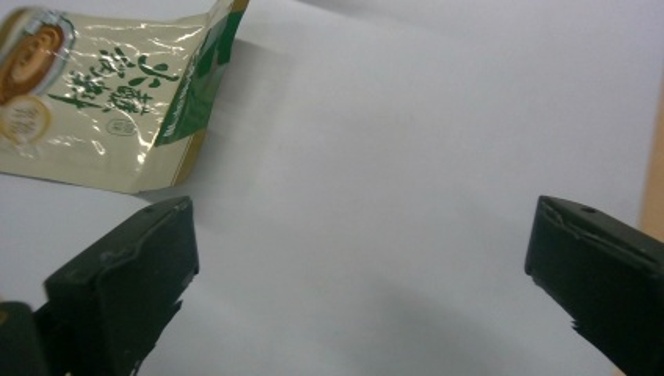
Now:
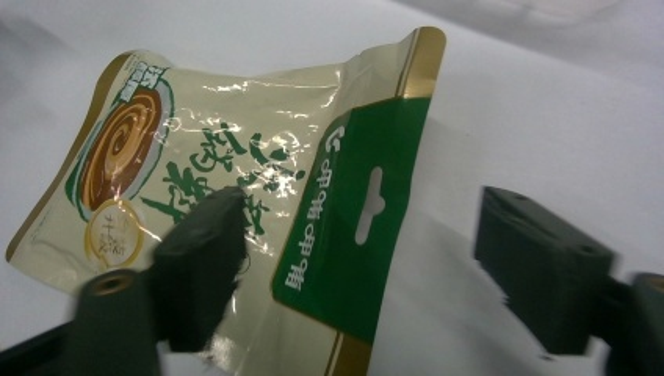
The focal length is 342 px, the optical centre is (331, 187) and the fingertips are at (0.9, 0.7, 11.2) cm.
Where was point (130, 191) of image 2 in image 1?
[38, 91]
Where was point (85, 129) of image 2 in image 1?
out of view
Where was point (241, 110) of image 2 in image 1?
[131, 39]
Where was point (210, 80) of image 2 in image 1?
[104, 21]
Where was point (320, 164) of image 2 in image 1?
[188, 68]
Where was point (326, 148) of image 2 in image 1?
[192, 58]
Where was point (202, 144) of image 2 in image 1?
[100, 60]
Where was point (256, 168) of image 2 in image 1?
[142, 75]
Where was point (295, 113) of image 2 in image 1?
[172, 42]
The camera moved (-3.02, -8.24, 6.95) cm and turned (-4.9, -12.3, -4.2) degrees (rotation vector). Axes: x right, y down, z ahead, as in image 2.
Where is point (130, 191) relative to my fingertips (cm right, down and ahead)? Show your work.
In image 1: (38, 91)
Lens distortion: small
With the camera's turn undone = (38, 91) rotated by (4.9, 12.3, 4.2) degrees = (149, 58)
Parallax in y = 58 - 191 = -133 px
Pixels from centre = 58 - 187 = -129 px
Depth = (focal length * move down - pixels from centre * move ahead) / parallax = (342 * (-8.24) - (-129) * 6.95) / (-133) = (-2818.08 - (-896.55)) / (-133) = -1921.53 / (-133) = 14.4 cm
Right of the camera = (x - centre x) * depth / focal length = (130 - 331) * 14.4 / 342 = -8.5 cm
Down from the camera = (y - centre y) * depth / focal length = (191 - 187) * 14.4 / 342 = 0.2 cm
From the fingertips = (right, down, depth) - fingertips = (-8.5, 0.2, 14.4) - (0.9, 0.7, 11.2) = (-9.4, -0.5, 3.2) cm
Between the fingers? no
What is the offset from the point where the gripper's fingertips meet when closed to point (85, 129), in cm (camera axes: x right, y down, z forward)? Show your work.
In image 1: out of view, so can't triangulate
Depth ≈ 17.2 cm
Right of the camera ≈ -12.5 cm
Down from the camera ≈ -3.0 cm
From the fingertips = (right, down, depth) - fingertips = (-12.5, -3.0, 17.2) - (0.9, 0.7, 11.2) = (-13.4, -3.7, 6.0) cm
Between the fingers? no
